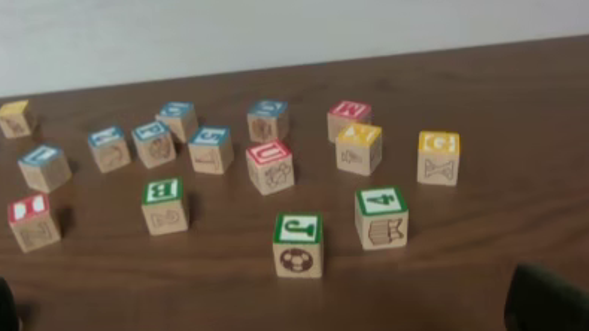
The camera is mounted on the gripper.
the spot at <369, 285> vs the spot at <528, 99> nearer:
the spot at <369, 285>
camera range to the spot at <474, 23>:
60.5 cm
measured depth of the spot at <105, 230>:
37.7 cm
